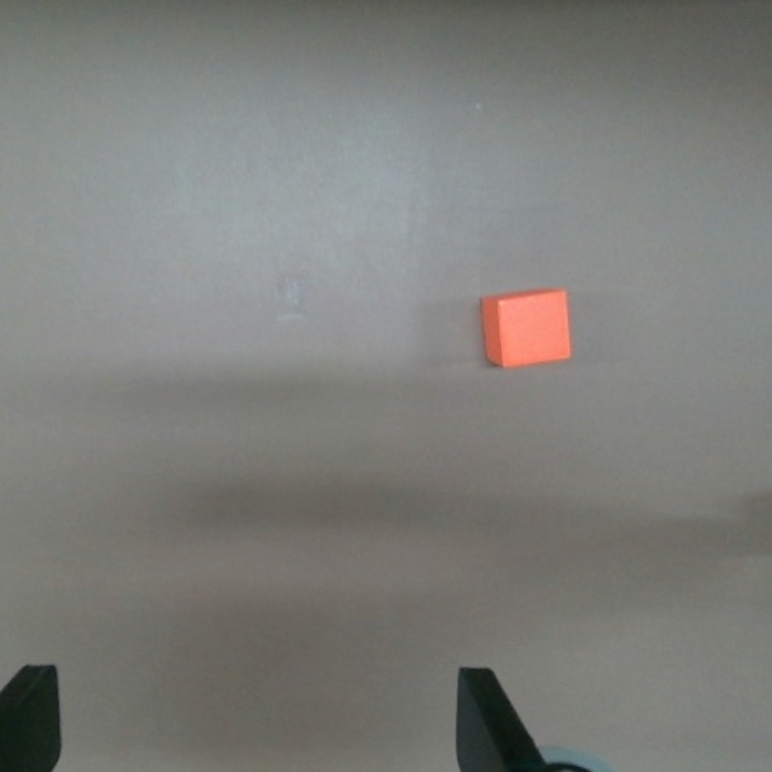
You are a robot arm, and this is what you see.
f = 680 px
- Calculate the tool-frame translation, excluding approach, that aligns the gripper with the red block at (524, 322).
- right by 16.7 cm, up by 10.8 cm
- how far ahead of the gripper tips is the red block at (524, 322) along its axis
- 32.5 cm
